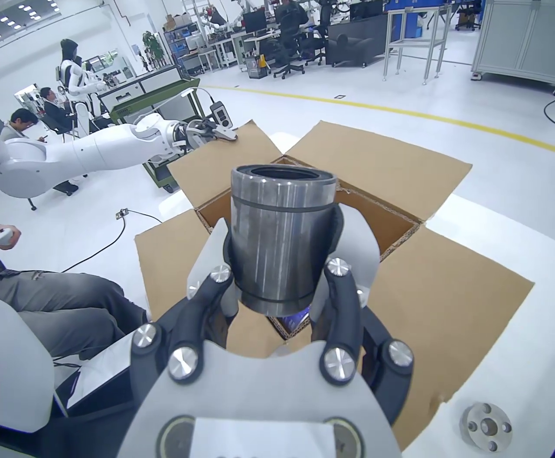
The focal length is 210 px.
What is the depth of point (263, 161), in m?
0.466
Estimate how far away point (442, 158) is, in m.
0.309
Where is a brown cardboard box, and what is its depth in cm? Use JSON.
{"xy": [442, 298], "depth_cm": 20.0}
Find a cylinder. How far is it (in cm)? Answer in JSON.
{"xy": [282, 207], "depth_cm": 7.9}
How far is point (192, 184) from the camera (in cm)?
45.6
